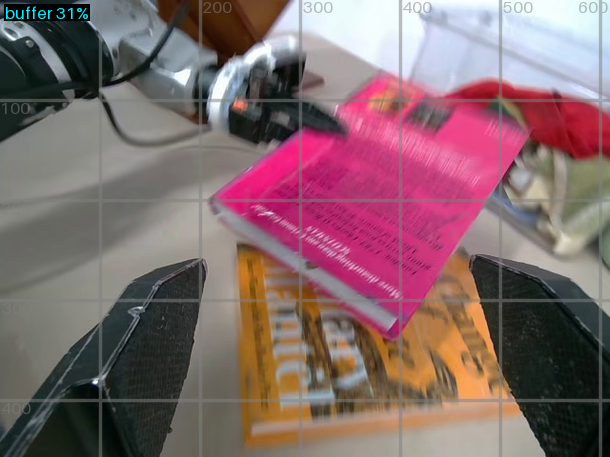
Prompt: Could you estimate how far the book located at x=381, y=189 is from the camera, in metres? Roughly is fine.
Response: 0.29 m.

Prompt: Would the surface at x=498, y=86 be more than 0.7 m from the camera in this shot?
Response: No.

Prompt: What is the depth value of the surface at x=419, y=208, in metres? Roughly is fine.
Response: 0.27 m.

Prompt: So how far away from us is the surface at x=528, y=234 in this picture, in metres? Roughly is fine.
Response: 0.46 m.

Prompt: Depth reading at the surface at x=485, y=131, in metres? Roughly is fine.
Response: 0.32 m.

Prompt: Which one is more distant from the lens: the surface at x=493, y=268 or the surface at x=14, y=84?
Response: The surface at x=14, y=84.

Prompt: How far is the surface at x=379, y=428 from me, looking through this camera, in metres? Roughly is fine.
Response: 0.26 m.

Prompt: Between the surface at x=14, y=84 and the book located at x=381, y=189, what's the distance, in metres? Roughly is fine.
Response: 0.26 m.

